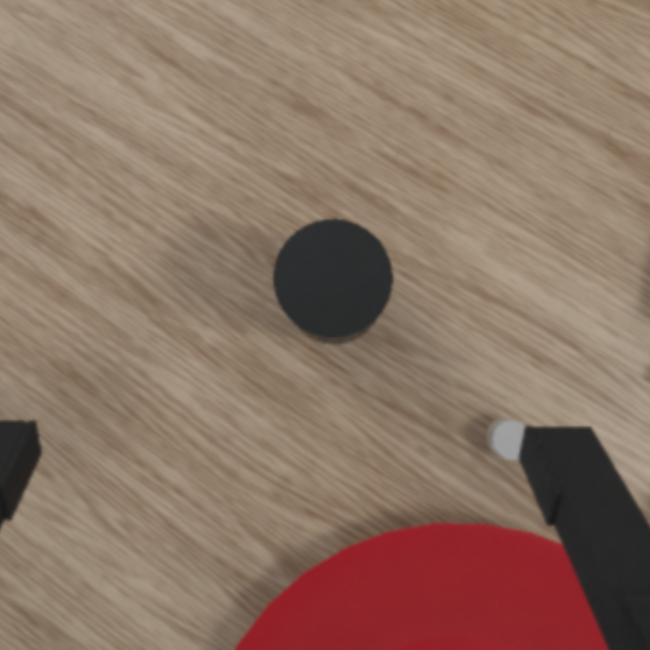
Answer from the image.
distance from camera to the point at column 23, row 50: 14.2 in.
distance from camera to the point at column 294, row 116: 14.0 in.
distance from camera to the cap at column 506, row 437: 13.0 in.
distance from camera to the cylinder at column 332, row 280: 10.6 in.
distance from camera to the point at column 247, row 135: 14.0 in.
